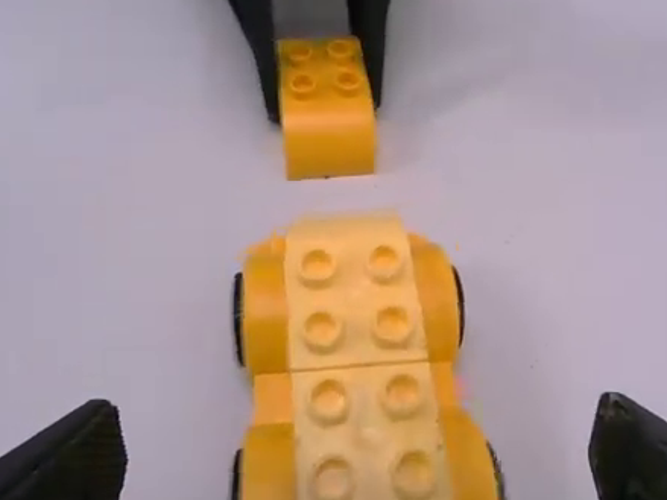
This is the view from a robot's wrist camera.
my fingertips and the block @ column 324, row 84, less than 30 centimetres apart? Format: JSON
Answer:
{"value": true}
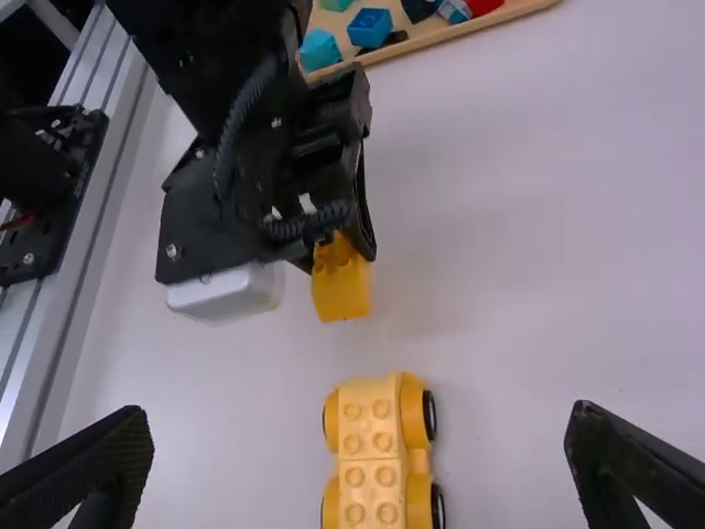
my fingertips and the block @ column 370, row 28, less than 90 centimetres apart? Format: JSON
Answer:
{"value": true}
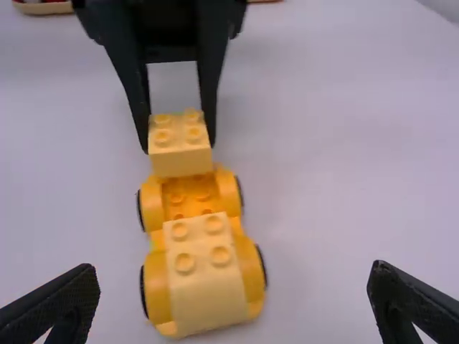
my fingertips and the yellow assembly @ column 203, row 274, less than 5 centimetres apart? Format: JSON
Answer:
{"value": true}
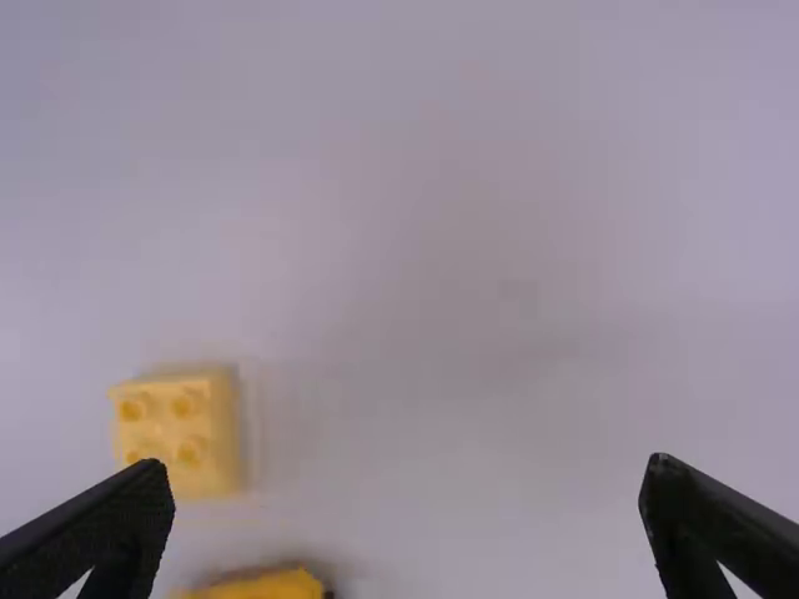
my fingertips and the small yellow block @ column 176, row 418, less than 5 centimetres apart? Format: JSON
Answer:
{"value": false}
